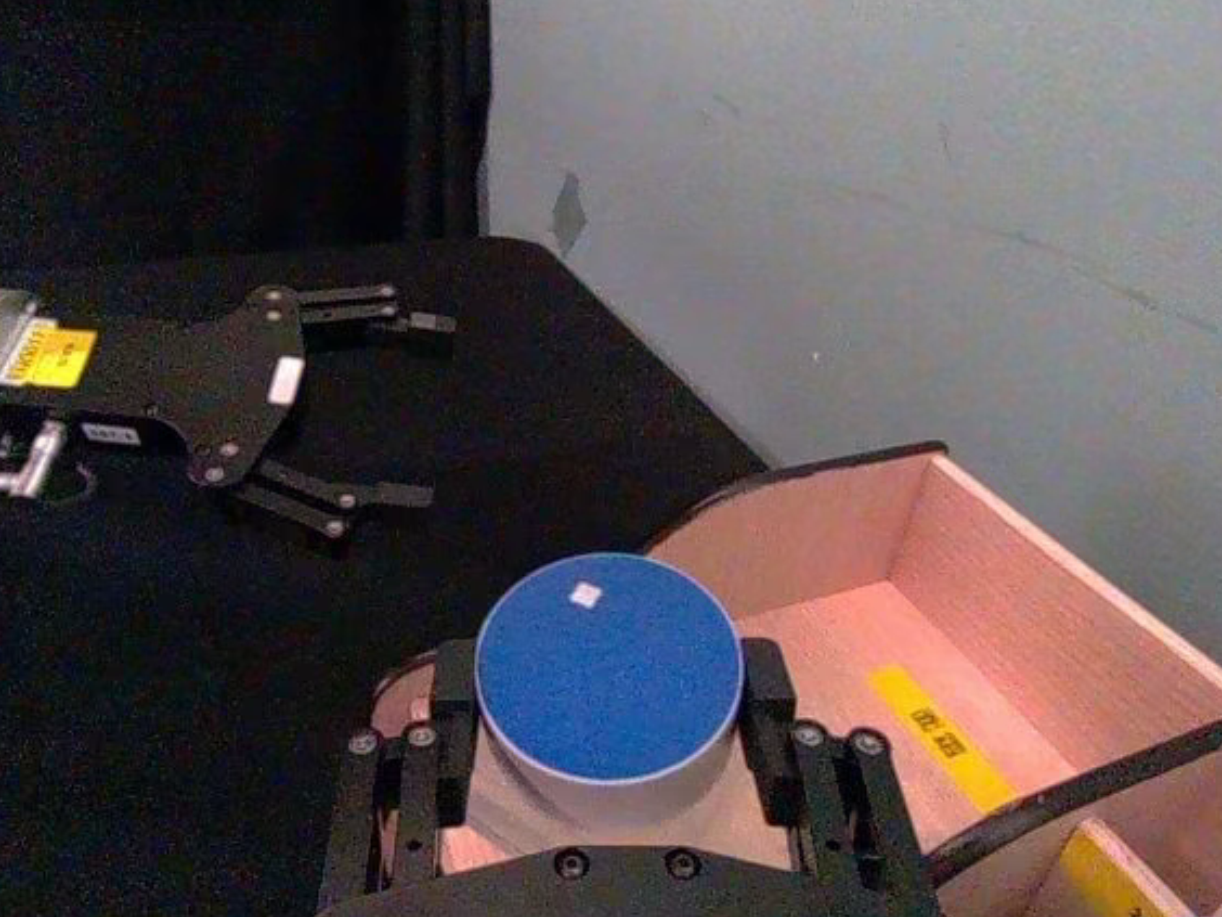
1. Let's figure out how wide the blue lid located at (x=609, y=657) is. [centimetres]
4.6 cm.
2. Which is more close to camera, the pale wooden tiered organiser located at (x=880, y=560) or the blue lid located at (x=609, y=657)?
The blue lid.
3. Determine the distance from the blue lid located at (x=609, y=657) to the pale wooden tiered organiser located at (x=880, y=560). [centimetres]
17.7 cm.
